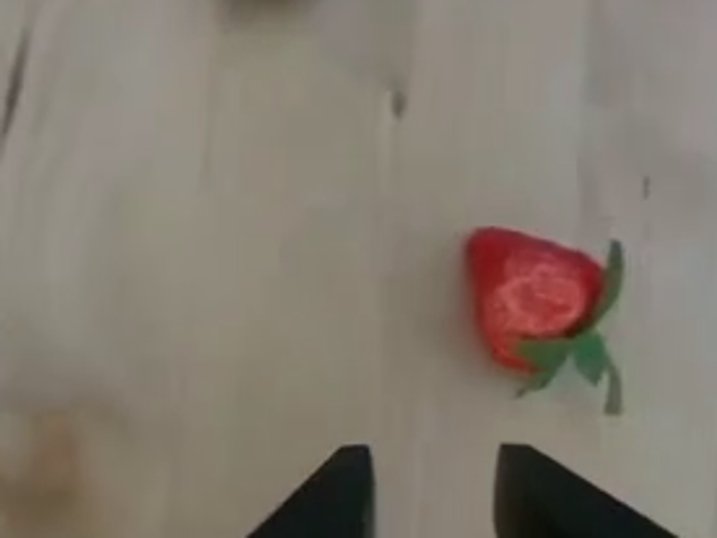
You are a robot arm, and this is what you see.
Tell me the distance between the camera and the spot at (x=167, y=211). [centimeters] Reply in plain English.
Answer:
18.9 cm, roughly.
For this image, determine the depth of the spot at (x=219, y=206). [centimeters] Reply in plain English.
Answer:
Roughly 19.3 cm.
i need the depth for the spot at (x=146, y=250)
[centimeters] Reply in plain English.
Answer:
18.7 cm or so.
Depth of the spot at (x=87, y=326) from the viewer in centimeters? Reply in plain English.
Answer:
Roughly 18.1 cm.
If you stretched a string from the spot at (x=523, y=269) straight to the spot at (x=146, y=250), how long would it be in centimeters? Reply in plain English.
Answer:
Roughly 8.3 cm in a straight line.
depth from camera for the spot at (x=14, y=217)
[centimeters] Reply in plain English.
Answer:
The spot at (x=14, y=217) sits about 18.0 cm away.
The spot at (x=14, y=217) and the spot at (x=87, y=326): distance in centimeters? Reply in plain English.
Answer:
Looks like 2.8 cm.
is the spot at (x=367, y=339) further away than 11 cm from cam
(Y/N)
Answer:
Y.
